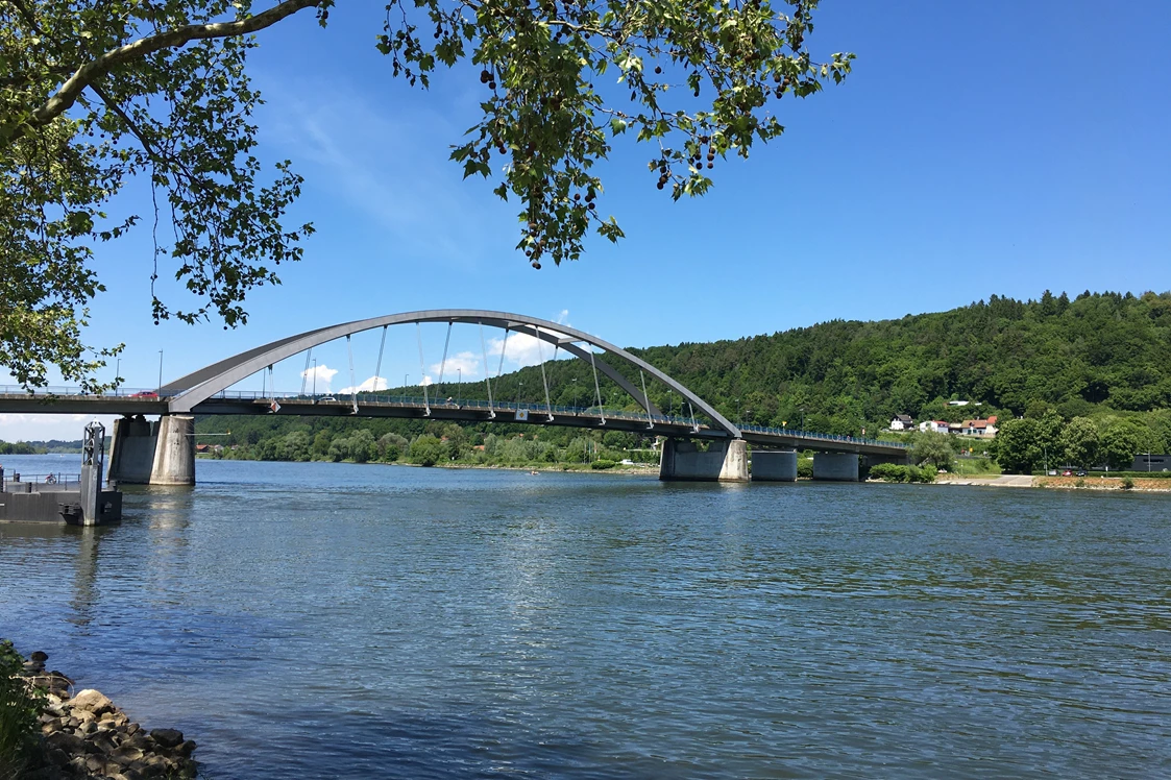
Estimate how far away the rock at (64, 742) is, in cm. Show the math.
Edges: (45, 737), (84, 748)
Real size ~ 37.0 cm
Size in the image = sqrt((84 - 45)**2 + (748 - 737)**2) = 41 px
Focal length ~ 890 px
Distance from the camera = focal length * real size / size in the image = 890 * 37.0 / 41 = 803.2 cm
